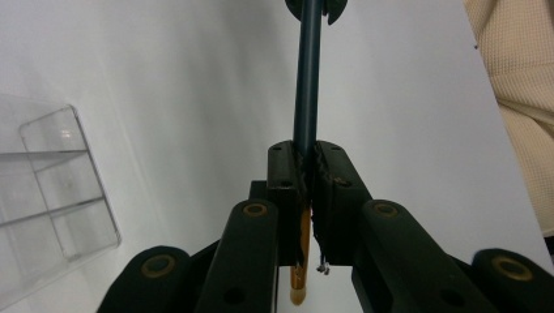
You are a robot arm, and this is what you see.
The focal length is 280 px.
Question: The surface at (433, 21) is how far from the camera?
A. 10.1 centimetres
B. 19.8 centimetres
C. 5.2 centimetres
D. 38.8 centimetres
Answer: B

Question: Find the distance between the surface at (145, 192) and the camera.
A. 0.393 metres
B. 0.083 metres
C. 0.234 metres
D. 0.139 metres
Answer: C

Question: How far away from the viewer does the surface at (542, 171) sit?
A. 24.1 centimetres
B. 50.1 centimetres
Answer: A

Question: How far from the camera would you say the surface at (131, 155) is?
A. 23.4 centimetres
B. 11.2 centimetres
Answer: A

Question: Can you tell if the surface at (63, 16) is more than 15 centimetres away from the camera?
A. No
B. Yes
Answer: B

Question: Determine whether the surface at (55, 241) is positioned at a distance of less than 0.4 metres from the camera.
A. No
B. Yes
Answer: B

